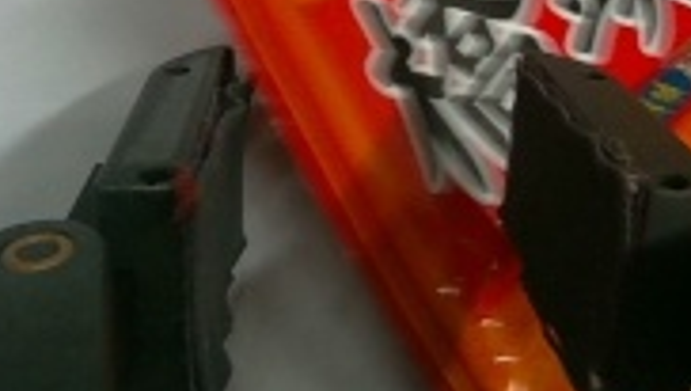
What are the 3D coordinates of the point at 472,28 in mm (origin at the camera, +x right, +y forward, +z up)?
(18, 117, 24)

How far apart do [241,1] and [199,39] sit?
0.072ft

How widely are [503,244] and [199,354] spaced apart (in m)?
0.045

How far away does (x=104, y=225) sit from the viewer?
0.229 ft

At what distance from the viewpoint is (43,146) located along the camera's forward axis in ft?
0.338

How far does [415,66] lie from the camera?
11.2 cm

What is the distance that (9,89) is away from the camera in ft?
0.340

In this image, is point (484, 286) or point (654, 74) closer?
point (484, 286)

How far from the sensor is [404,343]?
0.369 feet

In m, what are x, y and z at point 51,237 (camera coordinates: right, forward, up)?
(-0.025, 0.069, -0.003)

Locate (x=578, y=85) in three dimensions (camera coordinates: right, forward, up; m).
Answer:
(0.025, 0.088, 0.012)

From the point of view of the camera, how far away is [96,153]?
10.5cm

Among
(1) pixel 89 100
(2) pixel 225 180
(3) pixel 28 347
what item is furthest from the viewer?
(1) pixel 89 100

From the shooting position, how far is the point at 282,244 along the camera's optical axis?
11.2cm

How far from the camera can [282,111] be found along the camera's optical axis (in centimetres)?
9.4

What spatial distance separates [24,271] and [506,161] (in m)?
0.064

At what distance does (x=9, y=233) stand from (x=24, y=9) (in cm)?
4.9

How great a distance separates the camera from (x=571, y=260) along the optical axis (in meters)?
0.084

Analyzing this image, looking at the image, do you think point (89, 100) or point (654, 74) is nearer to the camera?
point (89, 100)

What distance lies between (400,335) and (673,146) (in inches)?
1.88

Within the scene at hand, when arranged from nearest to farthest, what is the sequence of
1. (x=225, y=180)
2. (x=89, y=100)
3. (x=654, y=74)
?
(x=225, y=180) < (x=89, y=100) < (x=654, y=74)
